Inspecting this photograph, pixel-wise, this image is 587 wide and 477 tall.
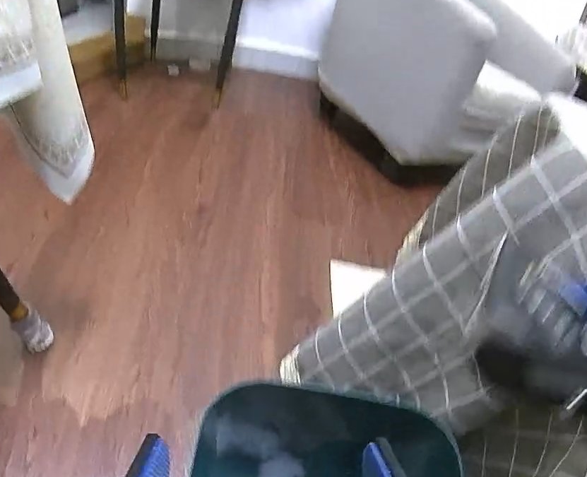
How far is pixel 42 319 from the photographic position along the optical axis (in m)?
0.626

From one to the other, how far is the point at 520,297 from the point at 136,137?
110.9 cm

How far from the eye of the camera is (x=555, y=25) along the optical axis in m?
1.435

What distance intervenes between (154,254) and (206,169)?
31.4 centimetres

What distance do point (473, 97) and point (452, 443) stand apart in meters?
0.905

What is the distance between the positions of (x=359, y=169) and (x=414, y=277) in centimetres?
86.7

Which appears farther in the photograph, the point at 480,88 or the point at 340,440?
the point at 480,88

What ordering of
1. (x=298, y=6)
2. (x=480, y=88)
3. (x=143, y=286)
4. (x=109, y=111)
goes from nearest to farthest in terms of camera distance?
(x=143, y=286)
(x=480, y=88)
(x=109, y=111)
(x=298, y=6)

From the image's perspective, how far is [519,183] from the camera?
293 mm

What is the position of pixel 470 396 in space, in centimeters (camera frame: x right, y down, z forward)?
(14.4, 11.9, 31.1)

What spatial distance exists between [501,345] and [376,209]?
3.160 ft

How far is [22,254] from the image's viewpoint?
28.33 inches

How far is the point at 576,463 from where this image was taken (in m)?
0.226

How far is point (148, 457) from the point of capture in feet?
0.310

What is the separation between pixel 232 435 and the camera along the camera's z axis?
14.69 inches

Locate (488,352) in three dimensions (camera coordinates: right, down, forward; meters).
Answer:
(0.061, 0.032, 0.122)

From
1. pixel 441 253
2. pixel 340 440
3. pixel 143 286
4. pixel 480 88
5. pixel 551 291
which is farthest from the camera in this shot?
pixel 480 88

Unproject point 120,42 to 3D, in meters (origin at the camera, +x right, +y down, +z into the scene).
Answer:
(-0.498, -0.625, 1.156)

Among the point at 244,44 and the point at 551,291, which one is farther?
the point at 244,44

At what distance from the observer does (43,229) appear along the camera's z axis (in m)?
0.780

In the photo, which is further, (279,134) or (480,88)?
(279,134)

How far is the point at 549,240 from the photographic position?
0.267m

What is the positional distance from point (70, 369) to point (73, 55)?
1181 millimetres
